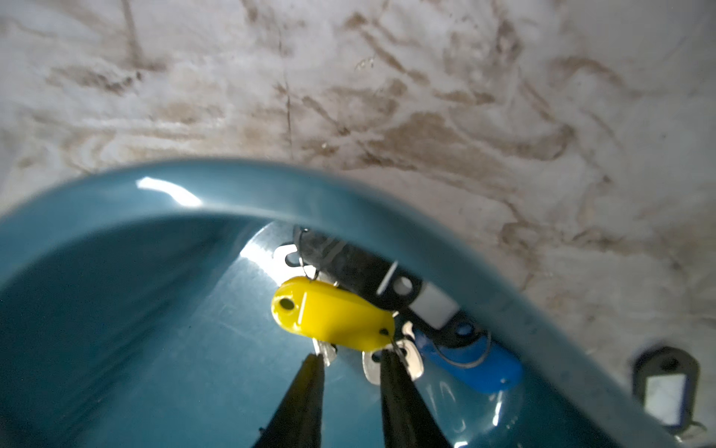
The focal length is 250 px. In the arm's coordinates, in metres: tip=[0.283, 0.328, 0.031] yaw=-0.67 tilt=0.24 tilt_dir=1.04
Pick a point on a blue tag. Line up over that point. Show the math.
Blue tag: at (494, 372)
Going straight down, the gripper lands at: (354, 355)
Offset right in the picture: about 0.056 m
Offset up in the picture: about -0.005 m
Picture right, in the arm's axes = (cos(yaw), sin(yaw)) = (cos(-0.67), sin(-0.67)) = (0.784, -0.621)
Picture up, in the arm's axes = (-sin(yaw), cos(yaw)) = (0.621, 0.784)
Move = offset right * picture right + offset up * picture up = 0.056 * (0.784, -0.621) + (-0.005) * (0.621, 0.784) = (0.041, -0.039) m
Target = tip + move = (0.283, 0.328) + (0.041, -0.039) = (0.324, 0.289) m
Distance to move = sqrt(0.041^2 + (-0.039)^2) = 0.057 m
Lined up before the move (within 0.02 m)? 0.057 >= 0.02, so no
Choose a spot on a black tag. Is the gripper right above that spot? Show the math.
Black tag: at (349, 263)
Going straight down, the gripper lands at: (354, 355)
Offset right in the picture: about -0.002 m
Offset up in the picture: about 0.038 m
Picture right, in the arm's axes = (cos(yaw), sin(yaw)) = (cos(-0.67), sin(-0.67)) = (0.784, -0.621)
Picture up, in the arm's axes = (-sin(yaw), cos(yaw)) = (0.621, 0.784)
Move = offset right * picture right + offset up * picture up = -0.002 * (0.784, -0.621) + 0.038 * (0.621, 0.784) = (0.022, 0.031) m
Target = tip + move = (0.283, 0.328) + (0.022, 0.031) = (0.305, 0.359) m
Distance to move = sqrt(0.022^2 + 0.031^2) = 0.038 m
Lined up (within 0.02 m)? 0.038 >= 0.02, so no
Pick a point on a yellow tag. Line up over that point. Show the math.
Yellow tag: at (333, 314)
Going straight down, the gripper lands at: (354, 355)
Offset right in the picture: about -0.008 m
Offset up in the picture: about 0.018 m
Picture right, in the arm's axes = (cos(yaw), sin(yaw)) = (cos(-0.67), sin(-0.67)) = (0.784, -0.621)
Picture up, in the arm's axes = (-sin(yaw), cos(yaw)) = (0.621, 0.784)
Move = offset right * picture right + offset up * picture up = -0.008 * (0.784, -0.621) + 0.018 * (0.621, 0.784) = (0.005, 0.019) m
Target = tip + move = (0.283, 0.328) + (0.005, 0.019) = (0.288, 0.347) m
Distance to move = sqrt(0.005^2 + 0.019^2) = 0.01965 m
Lined up before the move (within 0.02 m)? 0.01965 < 0.02, so yes
